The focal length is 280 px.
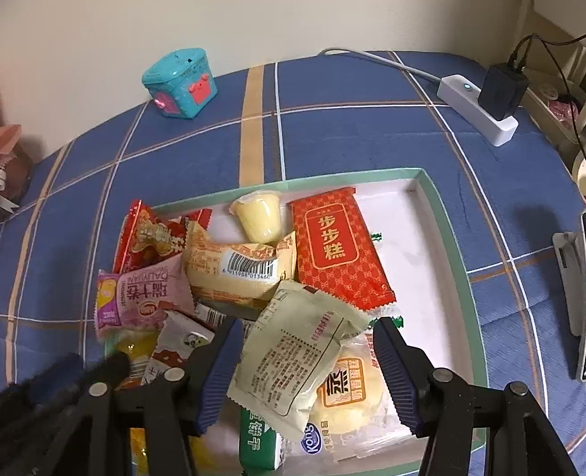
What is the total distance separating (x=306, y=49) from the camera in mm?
383

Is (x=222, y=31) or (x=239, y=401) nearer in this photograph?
(x=239, y=401)

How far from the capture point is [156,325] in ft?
0.564

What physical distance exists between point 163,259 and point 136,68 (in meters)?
0.384

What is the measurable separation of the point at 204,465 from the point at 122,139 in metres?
0.450

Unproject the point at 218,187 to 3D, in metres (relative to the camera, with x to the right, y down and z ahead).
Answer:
(-0.078, -0.053, 0.279)

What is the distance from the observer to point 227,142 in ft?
1.013

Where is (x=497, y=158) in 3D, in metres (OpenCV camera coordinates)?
(0.242, -0.098, 0.252)

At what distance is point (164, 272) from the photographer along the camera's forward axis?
18.5 centimetres

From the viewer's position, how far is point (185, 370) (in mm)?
77

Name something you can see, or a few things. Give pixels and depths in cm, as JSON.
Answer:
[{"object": "brown-and-white packet", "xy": [176, 345], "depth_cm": 14.8}, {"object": "green-rimmed white tray", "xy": [453, 247], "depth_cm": 18.9}, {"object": "pink packet", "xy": [140, 296], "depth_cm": 17.6}, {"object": "power strip", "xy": [477, 108], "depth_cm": 25.8}, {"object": "cream packet", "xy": [296, 359], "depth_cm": 14.0}, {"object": "jelly cup", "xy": [256, 215], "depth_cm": 21.7}]

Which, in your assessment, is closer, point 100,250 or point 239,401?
point 239,401

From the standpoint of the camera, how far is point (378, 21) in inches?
13.17

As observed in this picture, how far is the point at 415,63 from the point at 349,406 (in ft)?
1.564

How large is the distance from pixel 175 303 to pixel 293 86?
1.056 feet

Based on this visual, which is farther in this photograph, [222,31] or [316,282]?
[222,31]

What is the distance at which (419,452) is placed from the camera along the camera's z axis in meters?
0.141

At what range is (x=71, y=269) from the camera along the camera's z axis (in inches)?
10.52
